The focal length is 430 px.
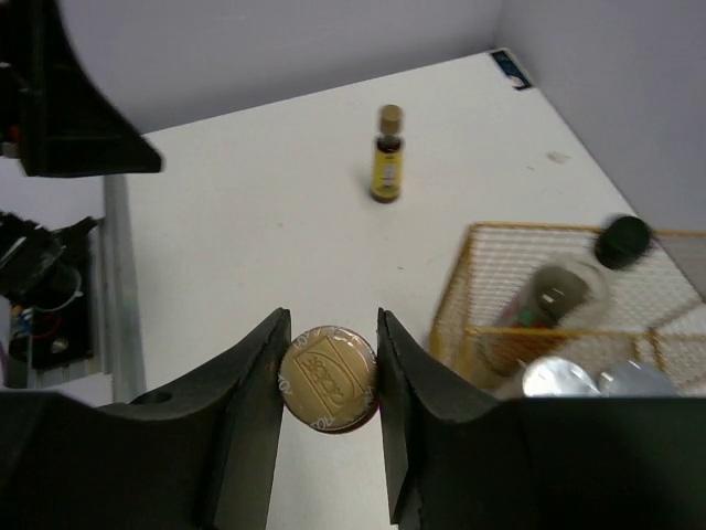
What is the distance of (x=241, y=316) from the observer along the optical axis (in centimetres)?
55.5

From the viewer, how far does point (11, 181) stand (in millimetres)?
667

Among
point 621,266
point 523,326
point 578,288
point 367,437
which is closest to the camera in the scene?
point 621,266

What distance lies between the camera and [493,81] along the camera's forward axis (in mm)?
759

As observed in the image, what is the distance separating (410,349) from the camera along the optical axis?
4.17 inches

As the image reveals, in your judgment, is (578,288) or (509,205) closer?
(578,288)

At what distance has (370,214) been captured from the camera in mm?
625

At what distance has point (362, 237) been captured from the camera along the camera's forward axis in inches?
23.90

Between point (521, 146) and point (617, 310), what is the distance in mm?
293

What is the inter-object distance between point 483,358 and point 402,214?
9.69 inches

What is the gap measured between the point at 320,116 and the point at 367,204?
200 mm

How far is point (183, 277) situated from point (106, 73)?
352mm

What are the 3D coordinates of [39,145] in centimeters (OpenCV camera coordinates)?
(-17.9, -7.2, 24.4)

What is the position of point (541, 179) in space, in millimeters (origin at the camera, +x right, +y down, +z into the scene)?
(284, -140, 651)

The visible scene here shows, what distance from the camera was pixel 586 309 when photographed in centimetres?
32.3

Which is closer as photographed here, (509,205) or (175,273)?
(175,273)

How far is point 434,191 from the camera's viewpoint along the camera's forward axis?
2.109ft

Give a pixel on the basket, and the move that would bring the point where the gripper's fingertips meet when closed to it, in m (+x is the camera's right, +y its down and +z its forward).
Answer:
(463, 320), offset (0.093, 0.022, 0.189)
